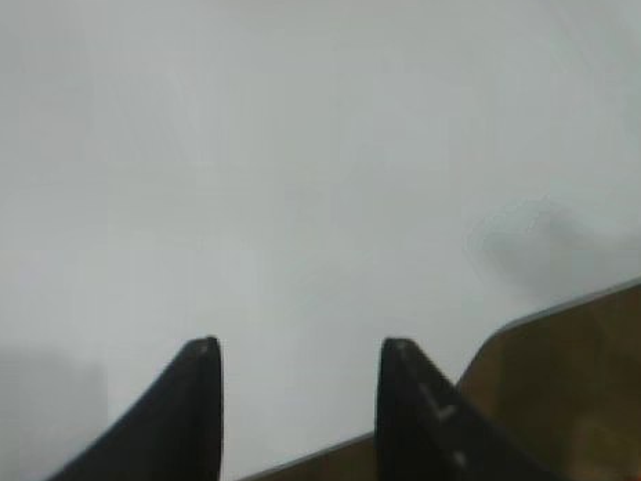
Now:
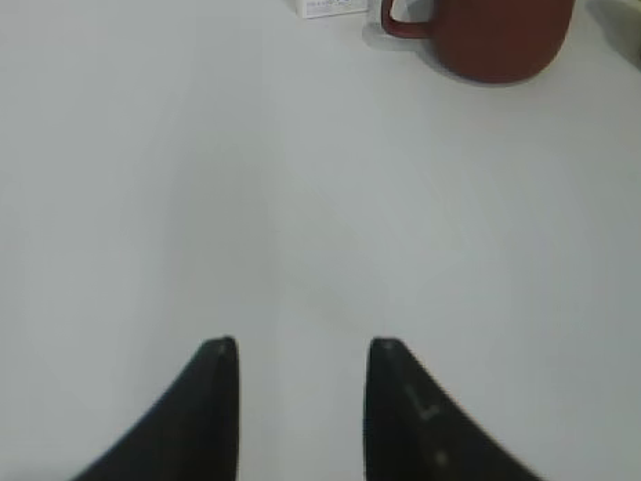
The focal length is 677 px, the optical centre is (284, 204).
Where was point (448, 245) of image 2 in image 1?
[265, 109]
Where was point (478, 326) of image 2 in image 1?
[306, 185]
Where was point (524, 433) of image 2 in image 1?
[361, 275]
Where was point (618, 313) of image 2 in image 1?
[428, 141]
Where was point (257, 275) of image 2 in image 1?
[77, 185]
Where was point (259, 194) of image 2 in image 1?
[57, 93]
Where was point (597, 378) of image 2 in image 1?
[417, 208]
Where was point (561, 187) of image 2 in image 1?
[363, 24]
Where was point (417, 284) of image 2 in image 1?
[242, 156]
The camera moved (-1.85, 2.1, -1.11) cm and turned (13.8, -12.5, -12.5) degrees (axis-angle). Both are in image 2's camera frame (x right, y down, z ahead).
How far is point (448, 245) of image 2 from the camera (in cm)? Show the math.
In image 1: (265, 109)
Lens distortion: small
Corrected for the turn = (265, 109) rotated by (-13.8, 12.5, 12.5) degrees = (417, 287)
Disparity in y = 287 - 245 = 42 px
Pixels from centre = 287 - 204 = 83 px
Depth = (focal length * move down - pixels from centre * move ahead) / disparity = (677 * 2.1 - 83 * (-1.11)) / 42 = (1421.7 - (-92.13)) / 42 = 1513.83 / 42 = 36.0 cm
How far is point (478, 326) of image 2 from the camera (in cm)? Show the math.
In image 1: (306, 185)
Lens distortion: small
Corrected for the turn = (306, 185) rotated by (-13.8, 12.5, 12.5) degrees = (445, 374)
Disparity in y = 374 - 326 = 48 px
Pixels from centre = 374 - 204 = 170 px
Depth = (focal length * move down - pixels from centre * move ahead) / disparity = (677 * 2.1 - 170 * (-1.11)) / 48 = (1421.7 - (-188.7)) / 48 = 1610.4 / 48 = 33.6 cm
